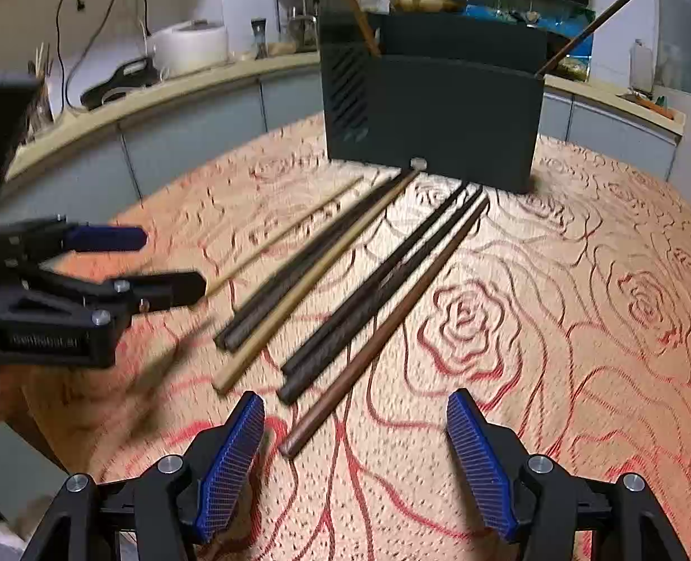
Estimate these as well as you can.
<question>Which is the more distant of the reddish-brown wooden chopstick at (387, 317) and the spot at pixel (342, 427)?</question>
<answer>the reddish-brown wooden chopstick at (387, 317)</answer>
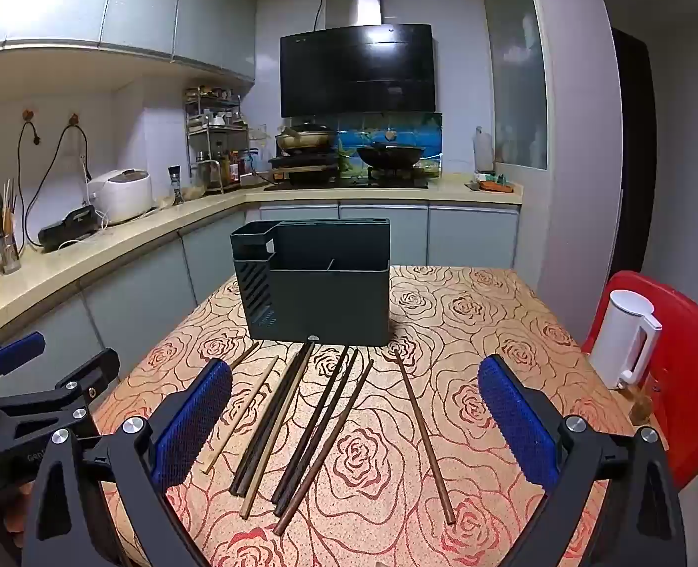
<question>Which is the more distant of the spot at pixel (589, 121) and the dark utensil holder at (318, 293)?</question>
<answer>the spot at pixel (589, 121)</answer>
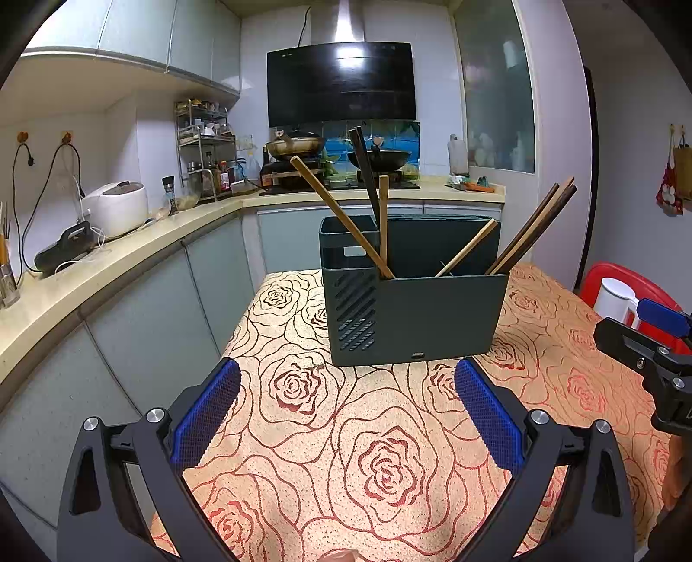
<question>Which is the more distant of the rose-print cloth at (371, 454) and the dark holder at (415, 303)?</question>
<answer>the dark holder</answer>
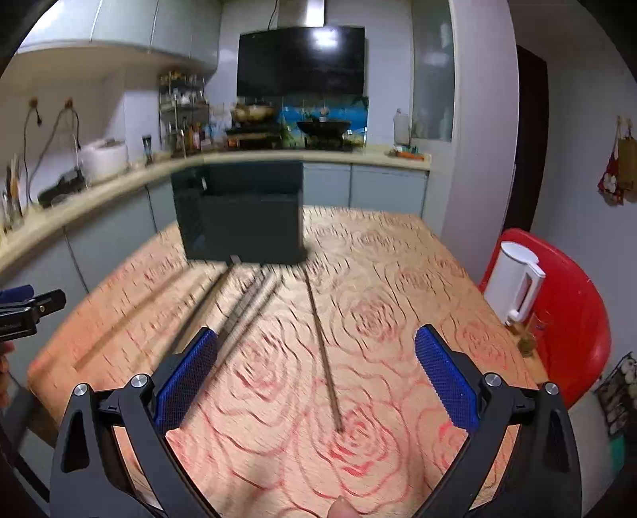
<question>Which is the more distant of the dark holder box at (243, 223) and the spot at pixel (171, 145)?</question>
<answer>the spot at pixel (171, 145)</answer>
